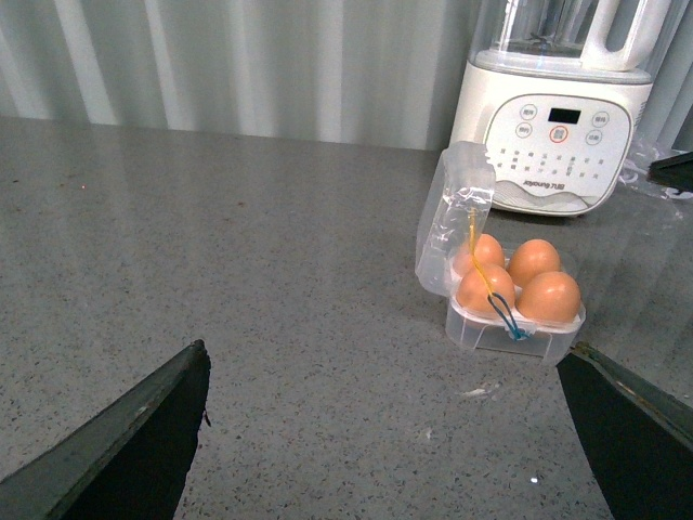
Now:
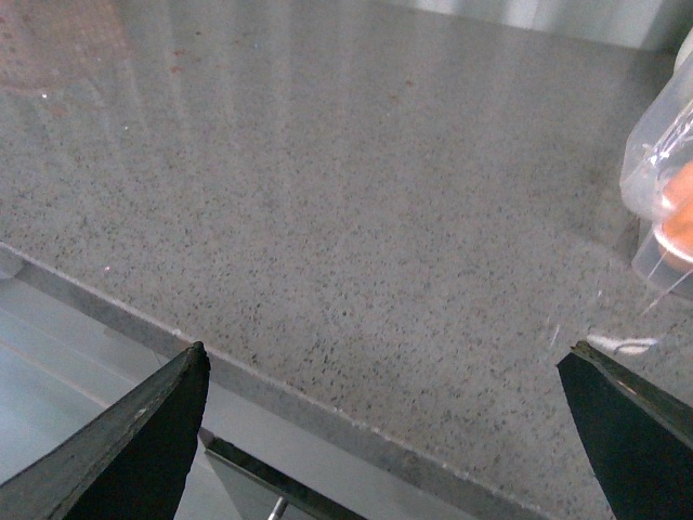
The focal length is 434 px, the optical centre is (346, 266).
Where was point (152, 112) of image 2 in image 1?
out of view
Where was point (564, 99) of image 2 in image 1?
[375, 198]
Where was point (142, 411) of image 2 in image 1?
on the gripper
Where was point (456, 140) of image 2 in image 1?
[289, 250]
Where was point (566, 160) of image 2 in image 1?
[383, 252]
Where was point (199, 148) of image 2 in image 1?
[25, 305]
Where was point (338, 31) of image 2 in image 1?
[168, 164]
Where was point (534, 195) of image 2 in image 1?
[361, 288]
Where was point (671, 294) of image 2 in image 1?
[477, 349]
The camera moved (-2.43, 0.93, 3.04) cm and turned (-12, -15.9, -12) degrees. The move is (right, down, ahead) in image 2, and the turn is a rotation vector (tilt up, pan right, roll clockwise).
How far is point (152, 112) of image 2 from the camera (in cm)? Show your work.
Match in image 1: out of view, so can't triangulate
Depth ≈ 41.3 cm
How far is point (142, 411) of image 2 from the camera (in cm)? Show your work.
Match in image 1: it moves with the camera, so can't triangulate
Depth ≈ 7.4 cm
